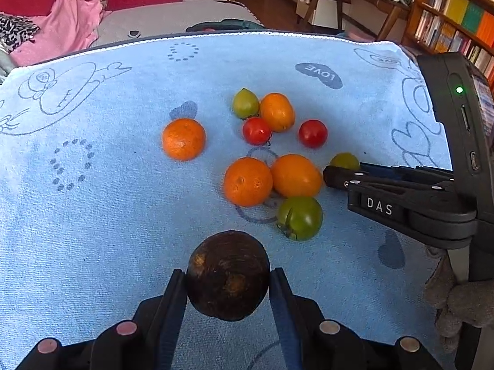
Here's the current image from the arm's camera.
Would a stick that only spans the distance from the camera to the dark brown round fruit at (229, 266) be long enough to touch the orange at (249, 179) from the camera?
No
After exchanging the positions of the big green tomato at (301, 212) and the dark brown round fruit at (229, 266), would the camera see the dark brown round fruit at (229, 266) as the more distant of the two?
Yes
